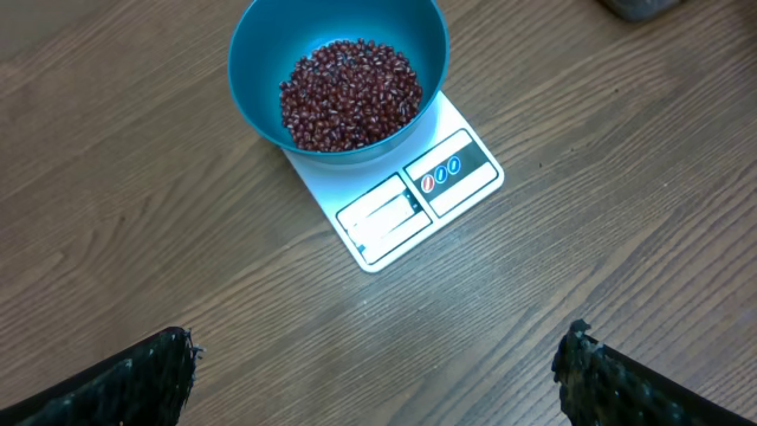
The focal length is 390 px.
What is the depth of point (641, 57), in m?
0.37
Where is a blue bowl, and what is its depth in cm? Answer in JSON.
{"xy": [285, 27], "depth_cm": 33.3}
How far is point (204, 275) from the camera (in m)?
0.36
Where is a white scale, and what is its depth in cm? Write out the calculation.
Location: (393, 197)
Edge pixels: (327, 214), (465, 122)
Size in the image = √((465 − 327)² + (214 − 122)²) = 166 px
Real size ≈ 15.2 cm
Distance from the camera = focal length × real size / size in the image = 390 × 15.2 / 166 = 35.7 cm
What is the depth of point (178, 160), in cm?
39.6
